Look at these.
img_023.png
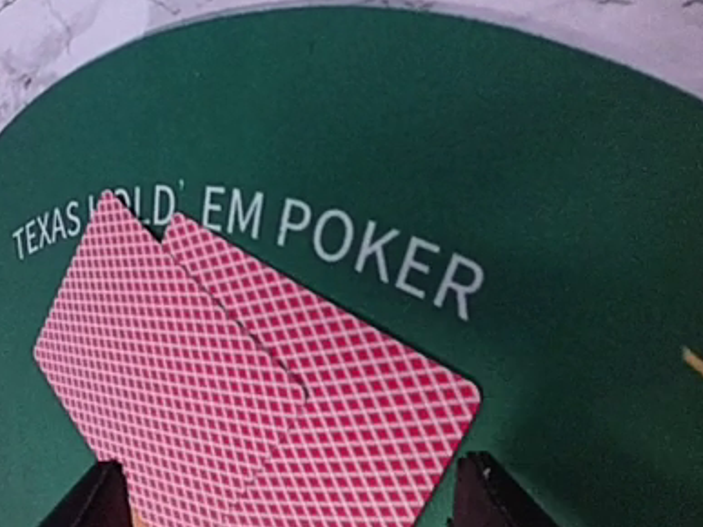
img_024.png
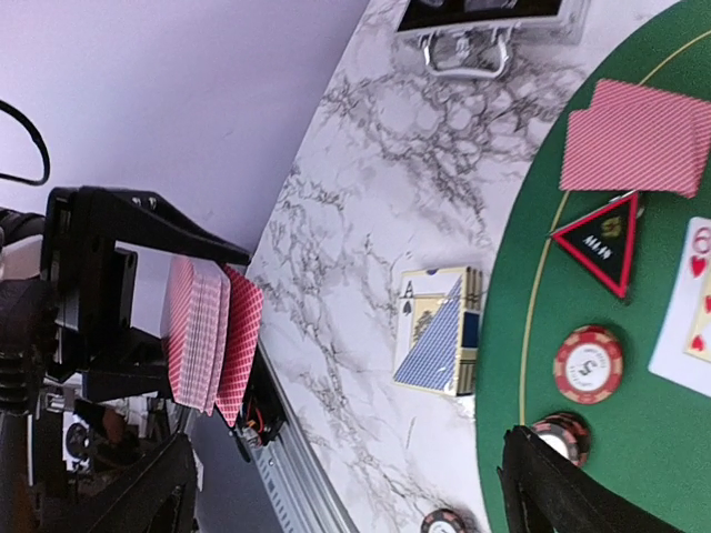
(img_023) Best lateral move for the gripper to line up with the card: left.
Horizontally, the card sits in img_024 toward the right.
